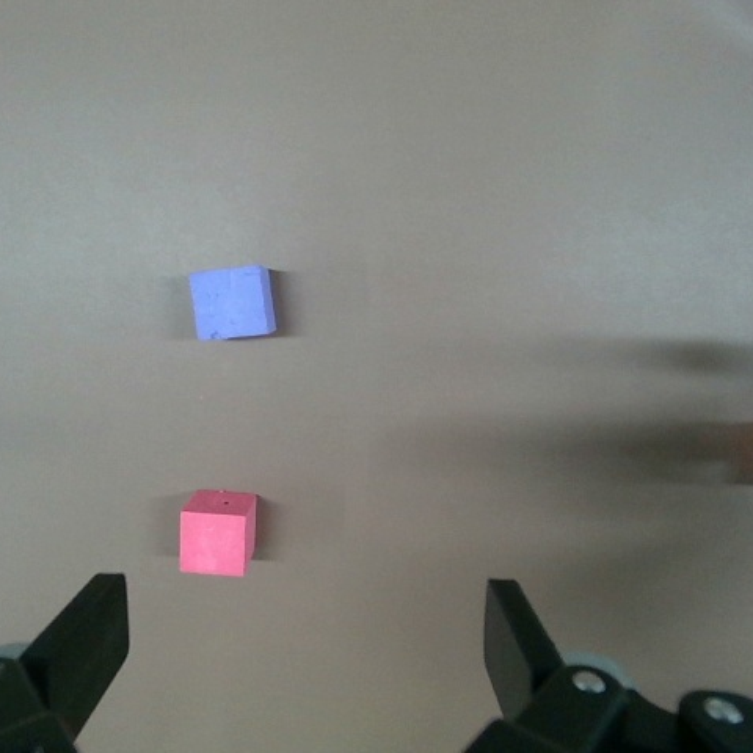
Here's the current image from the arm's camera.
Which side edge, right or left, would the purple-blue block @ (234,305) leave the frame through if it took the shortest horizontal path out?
left
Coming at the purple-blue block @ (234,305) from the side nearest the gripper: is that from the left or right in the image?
right
